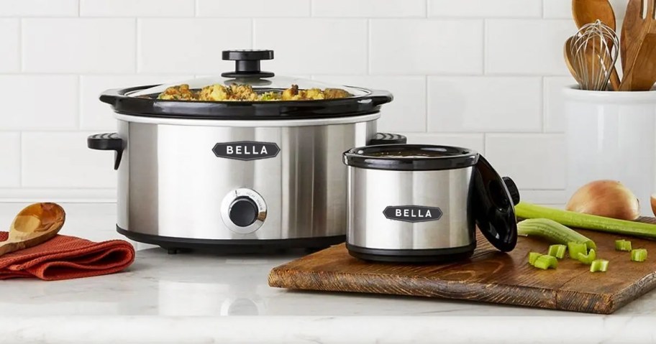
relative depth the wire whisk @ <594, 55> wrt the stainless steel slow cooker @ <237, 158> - 0.42 m
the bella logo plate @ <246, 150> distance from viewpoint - 1.82 m
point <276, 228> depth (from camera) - 1.85 m
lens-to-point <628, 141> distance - 2.18 m
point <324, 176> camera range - 1.87 m
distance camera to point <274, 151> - 1.83 m
